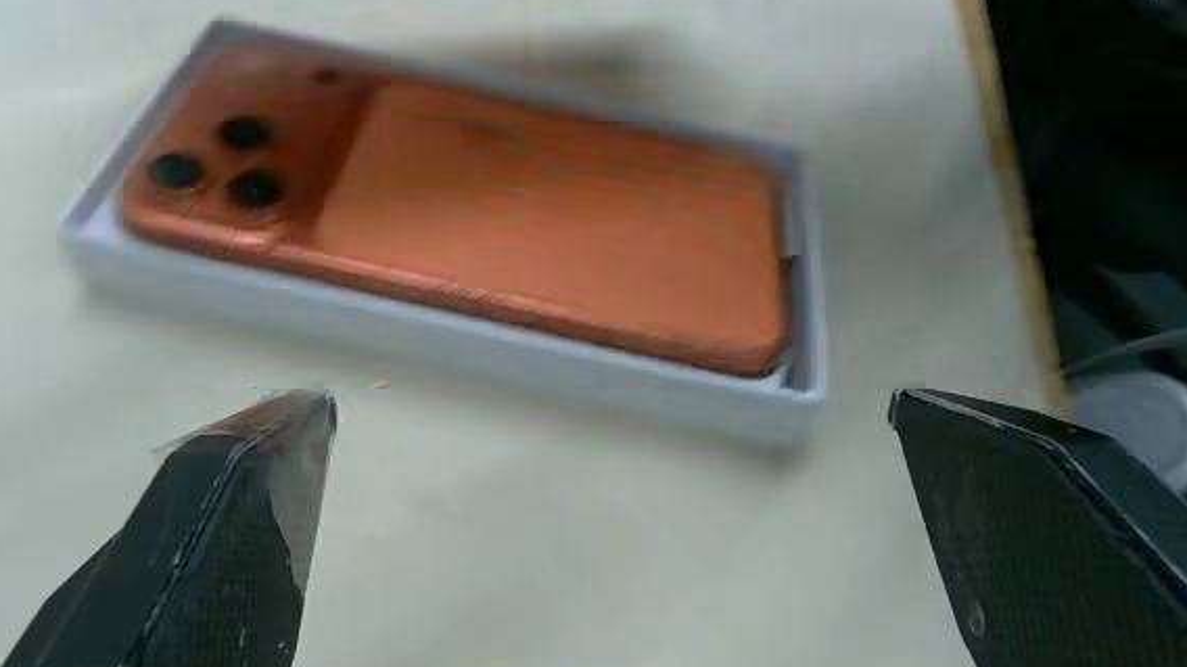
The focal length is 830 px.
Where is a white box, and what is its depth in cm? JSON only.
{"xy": [772, 408], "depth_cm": 17.8}
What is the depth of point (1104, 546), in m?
0.065
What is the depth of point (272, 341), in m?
0.176
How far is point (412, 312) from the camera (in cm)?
17.7
